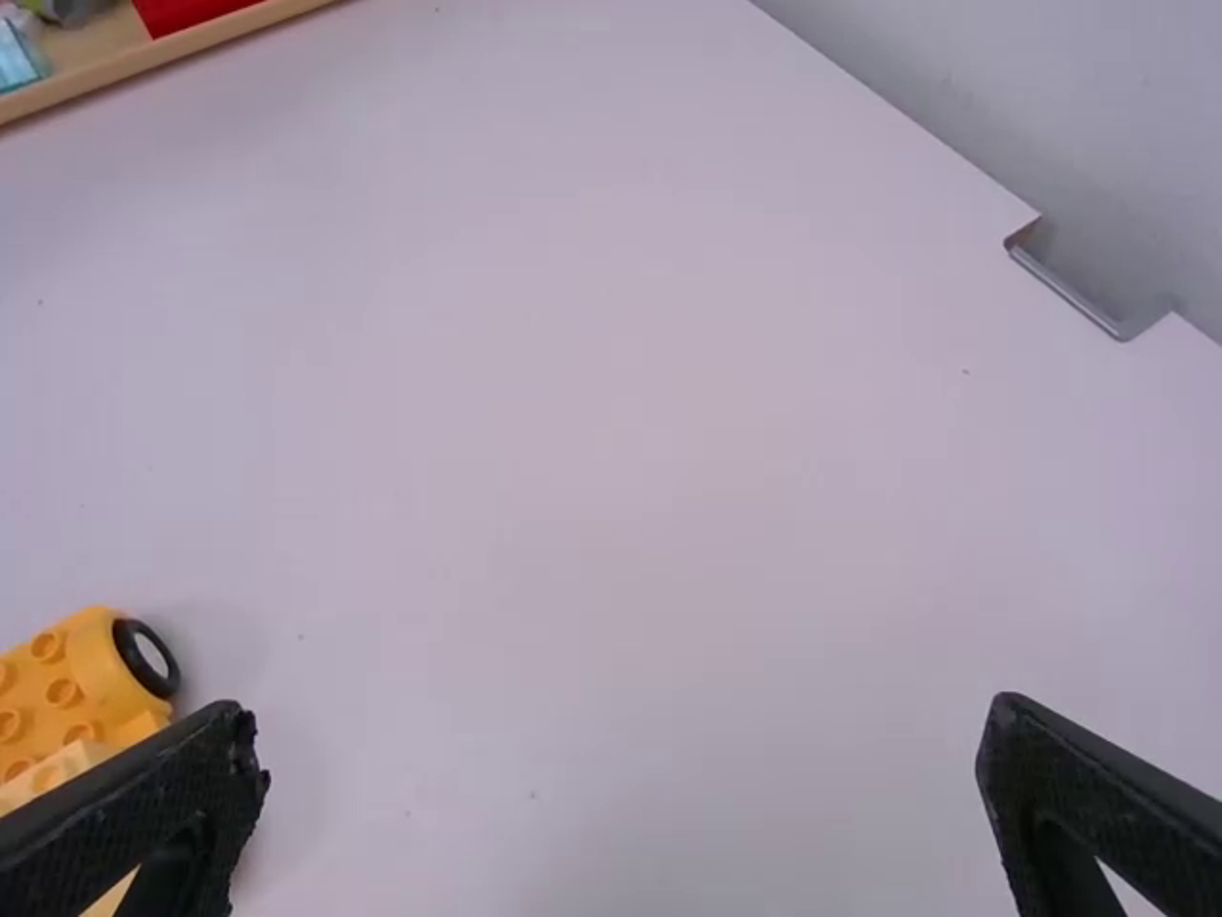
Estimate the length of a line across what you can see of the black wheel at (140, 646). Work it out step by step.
Physical size ~ 2.8 cm
Opposite edges: (121, 618), (172, 694)
Apparent size = sqrt((172 - 121)**2 + (694 - 618)**2) = 92 px
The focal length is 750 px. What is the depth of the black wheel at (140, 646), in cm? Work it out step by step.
Depth = focal length * physical size / apparent size = 750 * 2.8 / 92 = 22.8 cm
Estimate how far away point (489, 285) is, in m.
0.311
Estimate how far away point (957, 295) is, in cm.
30.7
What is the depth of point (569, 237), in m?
0.323
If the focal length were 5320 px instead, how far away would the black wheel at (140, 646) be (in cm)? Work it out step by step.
Depth = focal length * physical size / apparent size = 5320 * 2.8 / 92 = 161.9 cm
